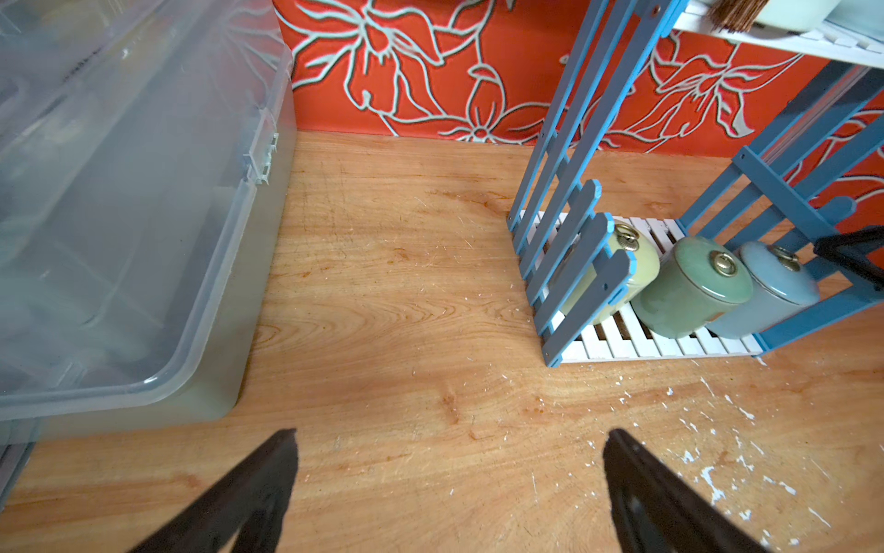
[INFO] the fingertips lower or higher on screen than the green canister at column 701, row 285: Lower
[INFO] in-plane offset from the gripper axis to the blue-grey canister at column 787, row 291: 0.35 meters to the right, 0.08 meters down
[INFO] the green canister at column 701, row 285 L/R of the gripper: Right
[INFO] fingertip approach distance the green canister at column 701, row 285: 0.21 meters
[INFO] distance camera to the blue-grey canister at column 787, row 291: 0.32 meters
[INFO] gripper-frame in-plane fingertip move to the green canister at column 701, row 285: 0.26 meters to the right, 0.07 meters down
